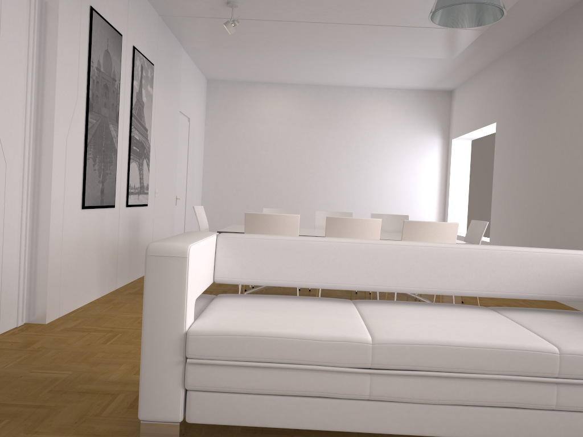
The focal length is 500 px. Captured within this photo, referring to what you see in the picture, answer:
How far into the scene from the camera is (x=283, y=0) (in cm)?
578

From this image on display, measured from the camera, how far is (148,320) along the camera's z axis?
2045mm

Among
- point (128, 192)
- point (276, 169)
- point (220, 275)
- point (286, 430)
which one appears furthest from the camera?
point (276, 169)

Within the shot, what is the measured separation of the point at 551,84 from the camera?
638 centimetres

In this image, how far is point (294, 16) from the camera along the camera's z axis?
6252mm

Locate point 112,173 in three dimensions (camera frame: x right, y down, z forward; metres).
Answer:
(-1.80, -0.34, 5.08)

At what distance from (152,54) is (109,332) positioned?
380 centimetres

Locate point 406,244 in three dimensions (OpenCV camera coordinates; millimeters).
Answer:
(610, 197, 2683)

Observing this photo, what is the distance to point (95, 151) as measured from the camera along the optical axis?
464 centimetres

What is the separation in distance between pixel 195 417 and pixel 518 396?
131cm

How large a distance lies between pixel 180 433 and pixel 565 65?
6027 millimetres

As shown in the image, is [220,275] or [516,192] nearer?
[220,275]

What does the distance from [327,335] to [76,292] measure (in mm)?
3123

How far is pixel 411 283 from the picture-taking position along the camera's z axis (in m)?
2.64

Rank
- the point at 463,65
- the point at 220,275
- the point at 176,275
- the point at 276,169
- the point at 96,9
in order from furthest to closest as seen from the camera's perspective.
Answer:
1. the point at 276,169
2. the point at 463,65
3. the point at 96,9
4. the point at 220,275
5. the point at 176,275

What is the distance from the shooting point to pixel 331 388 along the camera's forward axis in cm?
203

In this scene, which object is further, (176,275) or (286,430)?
(286,430)

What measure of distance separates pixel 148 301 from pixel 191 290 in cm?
18

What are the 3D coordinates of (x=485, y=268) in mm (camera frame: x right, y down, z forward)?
(1017, 320, 2648)

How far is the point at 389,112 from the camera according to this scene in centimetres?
1068

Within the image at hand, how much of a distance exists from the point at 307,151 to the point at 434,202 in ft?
9.48

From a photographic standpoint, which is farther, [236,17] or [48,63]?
[236,17]

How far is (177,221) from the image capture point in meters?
8.60
